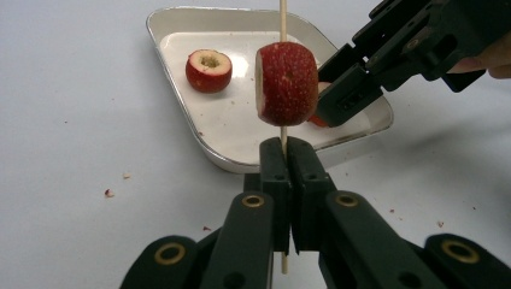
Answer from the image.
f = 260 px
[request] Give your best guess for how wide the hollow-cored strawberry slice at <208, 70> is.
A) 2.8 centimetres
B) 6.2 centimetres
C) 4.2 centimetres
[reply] A)
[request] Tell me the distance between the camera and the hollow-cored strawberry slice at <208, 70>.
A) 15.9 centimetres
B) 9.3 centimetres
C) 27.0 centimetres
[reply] A)
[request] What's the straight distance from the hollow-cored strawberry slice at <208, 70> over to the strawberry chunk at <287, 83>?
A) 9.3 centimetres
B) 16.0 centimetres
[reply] A)
